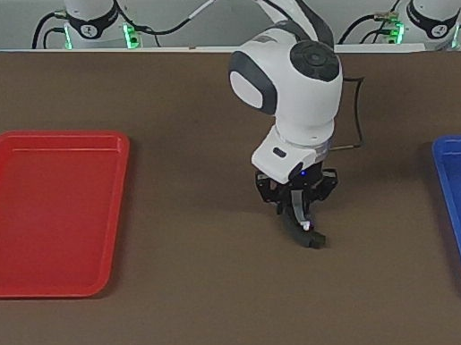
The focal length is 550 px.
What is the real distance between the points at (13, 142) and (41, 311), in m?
0.35
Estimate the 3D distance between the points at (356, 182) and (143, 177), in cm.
40.4
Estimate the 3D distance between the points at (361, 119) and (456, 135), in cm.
19.0
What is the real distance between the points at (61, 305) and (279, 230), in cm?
38.6
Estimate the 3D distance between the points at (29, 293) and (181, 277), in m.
0.24
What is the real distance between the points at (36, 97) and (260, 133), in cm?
47.6
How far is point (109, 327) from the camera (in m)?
0.88
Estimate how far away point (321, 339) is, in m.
0.87
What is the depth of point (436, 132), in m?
1.11
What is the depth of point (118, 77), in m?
1.19
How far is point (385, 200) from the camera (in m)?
1.02
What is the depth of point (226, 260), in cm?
94.6
